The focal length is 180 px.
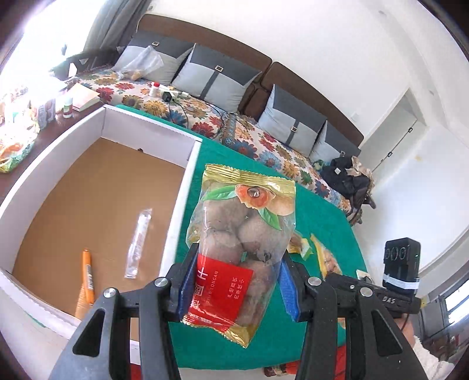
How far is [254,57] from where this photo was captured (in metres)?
1.13

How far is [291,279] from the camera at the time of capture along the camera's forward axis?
8.2cm

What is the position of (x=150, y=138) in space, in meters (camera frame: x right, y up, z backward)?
(-0.240, 0.174, -0.439)

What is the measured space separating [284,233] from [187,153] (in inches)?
17.42

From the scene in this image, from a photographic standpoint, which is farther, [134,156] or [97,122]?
[134,156]

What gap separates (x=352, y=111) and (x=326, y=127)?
444mm

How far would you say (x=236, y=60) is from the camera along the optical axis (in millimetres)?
1088

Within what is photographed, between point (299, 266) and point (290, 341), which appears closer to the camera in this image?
point (299, 266)

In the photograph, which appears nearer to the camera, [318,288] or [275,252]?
[318,288]

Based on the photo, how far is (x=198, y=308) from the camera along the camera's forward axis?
90 mm

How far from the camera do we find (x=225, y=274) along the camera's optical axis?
0.09m

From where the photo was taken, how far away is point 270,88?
4.261 feet

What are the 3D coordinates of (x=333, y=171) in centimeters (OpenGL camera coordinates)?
(88.5, 27.2, -143.7)

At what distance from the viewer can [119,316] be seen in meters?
0.05

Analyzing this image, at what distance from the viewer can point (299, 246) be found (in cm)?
51.8

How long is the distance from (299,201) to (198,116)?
74.3cm

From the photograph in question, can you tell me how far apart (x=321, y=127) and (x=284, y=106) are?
46.3cm
